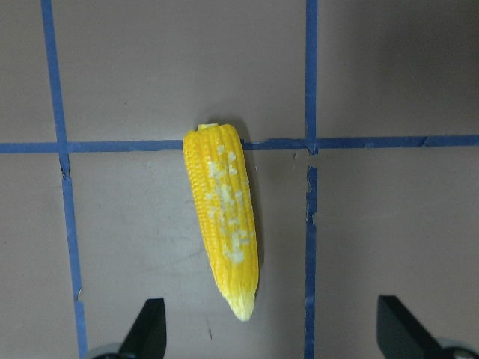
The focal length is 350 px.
Q: Estimate how much forward motion is left before the fingertips draw level with the corn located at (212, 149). [m] Just the number.
A: 0.130
Q: pointing line of jaws within 0.04 m of the corn
A: Nope
